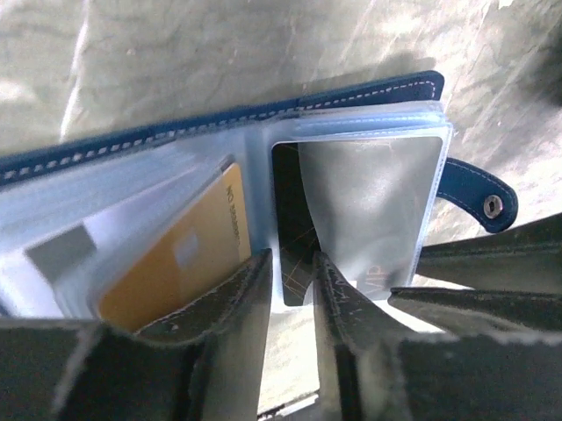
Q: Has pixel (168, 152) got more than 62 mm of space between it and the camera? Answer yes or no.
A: yes
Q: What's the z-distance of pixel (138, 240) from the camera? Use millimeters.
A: 97 mm
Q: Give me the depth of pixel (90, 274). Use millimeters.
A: 95 mm
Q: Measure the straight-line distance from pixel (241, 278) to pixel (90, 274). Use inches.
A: 1.5 in
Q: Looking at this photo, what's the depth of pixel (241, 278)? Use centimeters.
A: 11.1 cm
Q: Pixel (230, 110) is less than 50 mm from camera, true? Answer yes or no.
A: no
